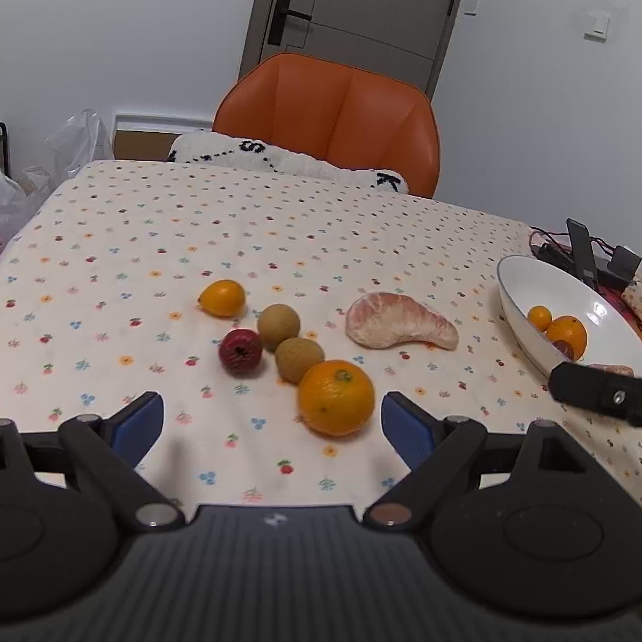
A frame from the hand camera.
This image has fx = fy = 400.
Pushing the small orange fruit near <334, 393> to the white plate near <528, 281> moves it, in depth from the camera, farther
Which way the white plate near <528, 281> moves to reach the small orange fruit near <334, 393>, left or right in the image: left.
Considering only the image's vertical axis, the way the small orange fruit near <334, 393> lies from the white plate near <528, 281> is down.
